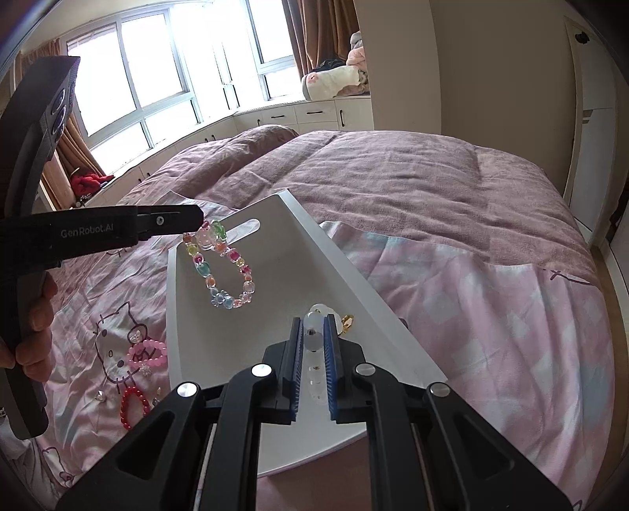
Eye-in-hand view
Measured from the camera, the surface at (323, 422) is 0.199 meters away.
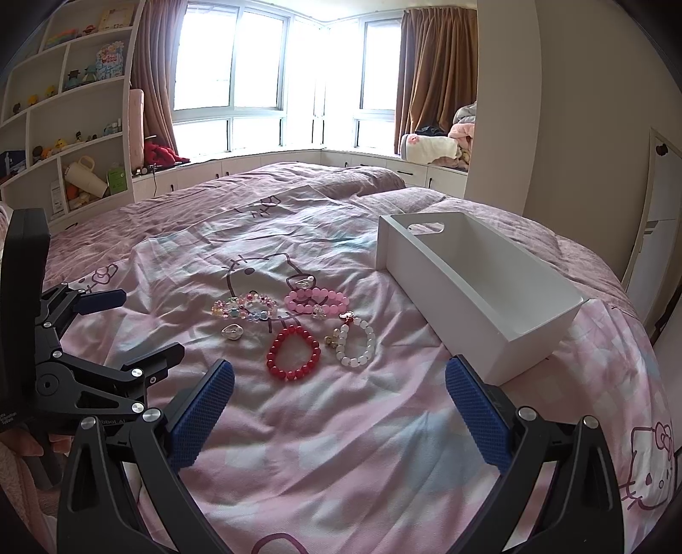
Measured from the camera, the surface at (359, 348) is 0.315 meters away.
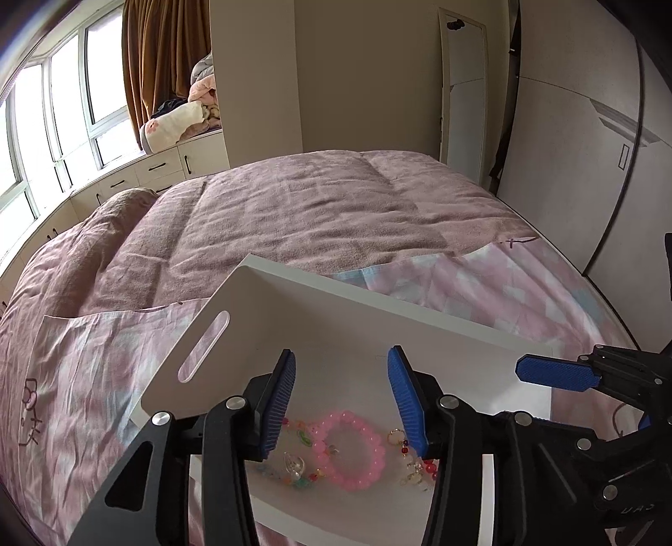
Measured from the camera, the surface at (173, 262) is 0.396 meters away.
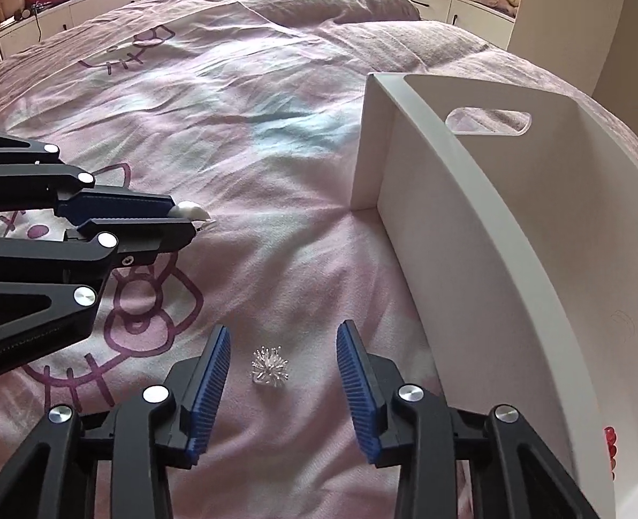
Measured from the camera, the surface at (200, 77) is 0.268 meters away.
